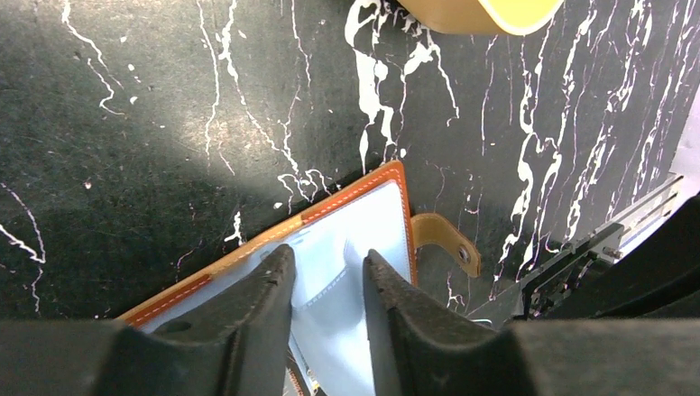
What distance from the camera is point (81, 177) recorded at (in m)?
0.112

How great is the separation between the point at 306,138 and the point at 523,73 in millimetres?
159

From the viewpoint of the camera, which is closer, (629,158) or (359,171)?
(359,171)

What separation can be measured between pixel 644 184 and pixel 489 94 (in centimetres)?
38.4

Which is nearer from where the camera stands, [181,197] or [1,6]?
[1,6]

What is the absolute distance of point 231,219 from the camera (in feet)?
0.486

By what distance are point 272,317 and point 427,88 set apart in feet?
0.472

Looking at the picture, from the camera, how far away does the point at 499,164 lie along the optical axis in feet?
0.850

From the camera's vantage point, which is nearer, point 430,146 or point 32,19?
point 32,19

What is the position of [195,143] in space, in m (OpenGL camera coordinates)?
(-0.053, 0.018, -0.131)

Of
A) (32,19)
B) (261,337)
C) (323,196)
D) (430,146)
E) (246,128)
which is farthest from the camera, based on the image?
(430,146)

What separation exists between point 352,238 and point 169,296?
0.078m

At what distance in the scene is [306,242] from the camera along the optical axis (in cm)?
16.2

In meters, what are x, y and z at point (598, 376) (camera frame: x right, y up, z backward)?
(0.020, -0.014, -0.031)

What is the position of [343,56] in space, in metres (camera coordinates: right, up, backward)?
(-0.003, 0.057, -0.158)

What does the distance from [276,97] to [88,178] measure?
6.8 cm

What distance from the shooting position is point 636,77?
0.360 metres

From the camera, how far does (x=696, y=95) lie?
51.0 cm

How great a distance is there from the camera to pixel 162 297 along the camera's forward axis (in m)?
0.134

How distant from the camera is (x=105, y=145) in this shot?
114 millimetres

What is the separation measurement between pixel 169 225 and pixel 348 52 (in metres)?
0.096

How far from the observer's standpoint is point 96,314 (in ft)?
0.415

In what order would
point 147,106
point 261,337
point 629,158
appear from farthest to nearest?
point 629,158, point 147,106, point 261,337
